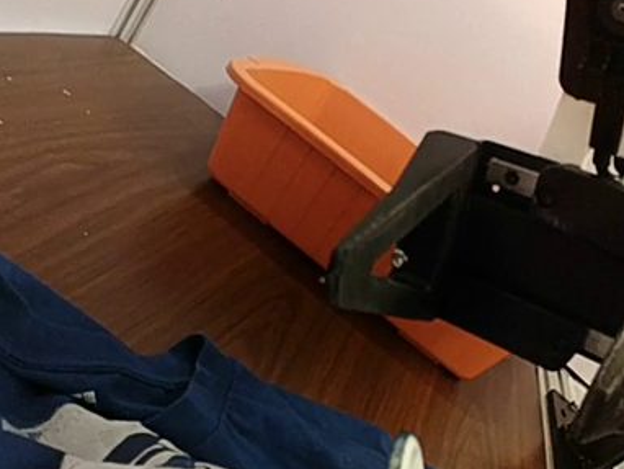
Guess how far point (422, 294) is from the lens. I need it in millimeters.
172mm.
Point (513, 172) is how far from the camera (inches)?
7.1in.
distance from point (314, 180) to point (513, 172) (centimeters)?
27.7cm.
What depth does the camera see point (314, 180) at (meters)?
0.448m.
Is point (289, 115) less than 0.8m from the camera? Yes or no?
Yes.
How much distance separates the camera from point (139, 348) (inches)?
11.5in.
